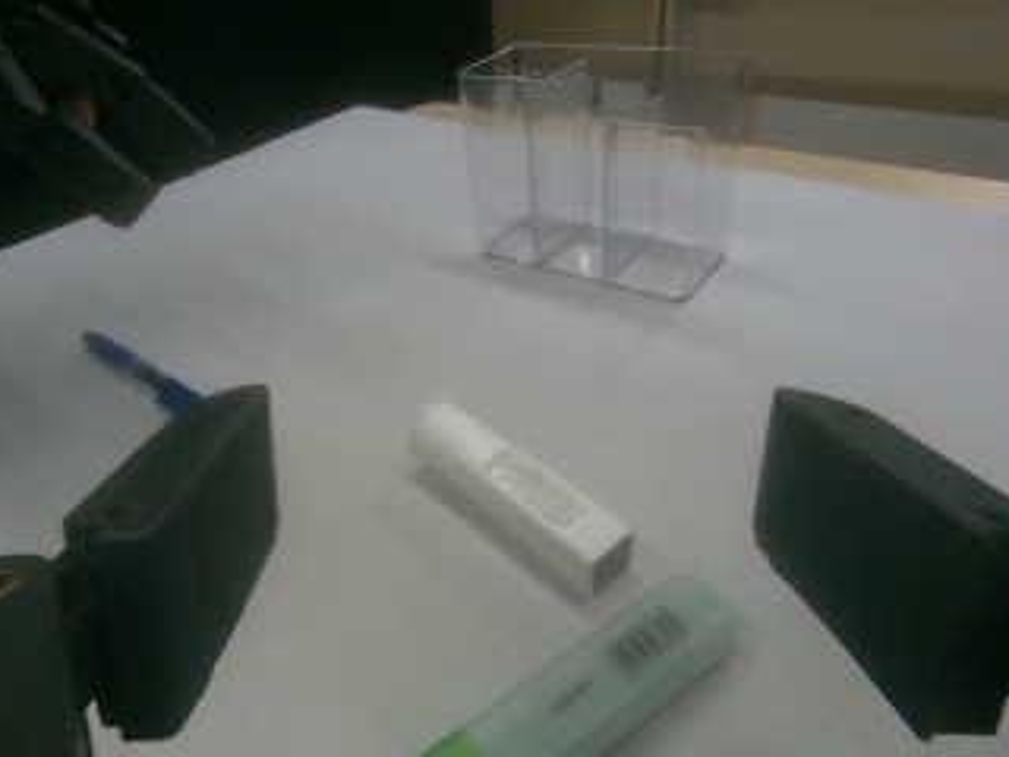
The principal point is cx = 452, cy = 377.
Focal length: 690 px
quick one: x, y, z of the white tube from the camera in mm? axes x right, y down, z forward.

(21, 37, 222)

